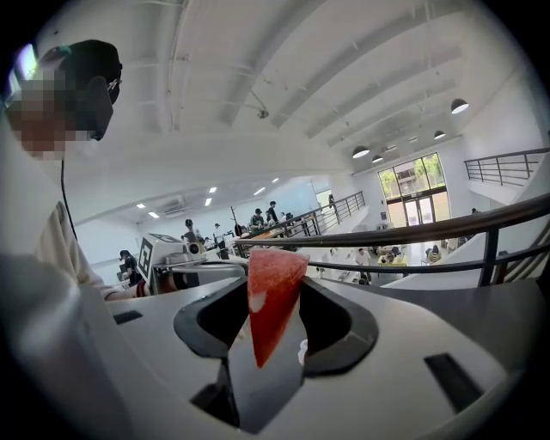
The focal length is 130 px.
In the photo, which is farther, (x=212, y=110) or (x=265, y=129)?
(x=265, y=129)

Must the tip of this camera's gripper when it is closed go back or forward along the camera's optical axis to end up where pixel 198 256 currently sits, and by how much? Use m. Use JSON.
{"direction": "forward", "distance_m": 0.075}

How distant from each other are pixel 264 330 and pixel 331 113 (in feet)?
13.485

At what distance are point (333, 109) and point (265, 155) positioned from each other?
2.176m

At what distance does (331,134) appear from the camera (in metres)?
3.589

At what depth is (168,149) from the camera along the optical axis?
1703mm

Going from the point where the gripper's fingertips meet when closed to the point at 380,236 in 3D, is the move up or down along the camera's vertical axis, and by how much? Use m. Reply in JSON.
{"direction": "down", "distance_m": 0.049}

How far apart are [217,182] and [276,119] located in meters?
2.025

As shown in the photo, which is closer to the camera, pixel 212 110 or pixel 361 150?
pixel 212 110

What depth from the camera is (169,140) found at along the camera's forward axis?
1.702 m

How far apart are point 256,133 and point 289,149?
3.256ft

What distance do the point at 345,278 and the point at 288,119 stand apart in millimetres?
4766

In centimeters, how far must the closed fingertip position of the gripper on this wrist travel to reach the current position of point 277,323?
3.9

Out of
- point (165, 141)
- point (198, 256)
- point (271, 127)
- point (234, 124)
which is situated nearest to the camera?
point (198, 256)

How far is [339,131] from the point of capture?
11.245 ft

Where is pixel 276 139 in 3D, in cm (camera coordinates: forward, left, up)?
(302.7, -0.5, 192.9)

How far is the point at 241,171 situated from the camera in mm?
2476

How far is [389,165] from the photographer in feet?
13.841

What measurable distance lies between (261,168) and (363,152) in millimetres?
2522

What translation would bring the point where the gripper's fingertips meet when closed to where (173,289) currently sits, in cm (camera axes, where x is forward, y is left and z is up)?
(2.2, 12.7, -4.3)

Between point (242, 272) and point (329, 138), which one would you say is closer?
point (242, 272)

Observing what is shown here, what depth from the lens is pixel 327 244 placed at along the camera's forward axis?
30.24 inches

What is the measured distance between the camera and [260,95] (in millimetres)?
1845

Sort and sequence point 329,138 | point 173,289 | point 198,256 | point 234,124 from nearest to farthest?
point 173,289, point 198,256, point 234,124, point 329,138

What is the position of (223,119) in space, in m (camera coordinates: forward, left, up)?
(2.107, 1.046, 1.881)

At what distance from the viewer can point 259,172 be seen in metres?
2.703

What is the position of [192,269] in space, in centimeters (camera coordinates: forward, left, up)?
(12.1, 9.2, -5.9)
